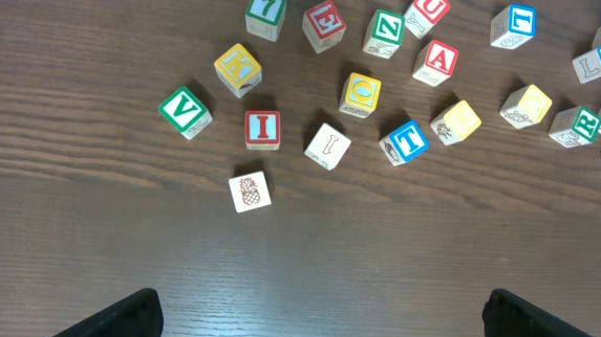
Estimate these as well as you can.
Suppose the image is rotated 180 degrees. Which of the block at column 237, row 66 or the cube at column 456, row 121 would end up nearer the bottom edge?
Answer: the block
Would sliding the cube at column 456, row 121 rightward in the image start closing the horizontal gap to the block at column 237, row 66?
Answer: no
Would pulling the block at column 237, row 66 toward the cube at column 456, row 121 mean dragging it to the left in the image?
Answer: no
Which of the cube at column 456, row 121 or the block at column 237, row 66 would a wiper moving downward from the image's top border reach sooner?
Answer: the block
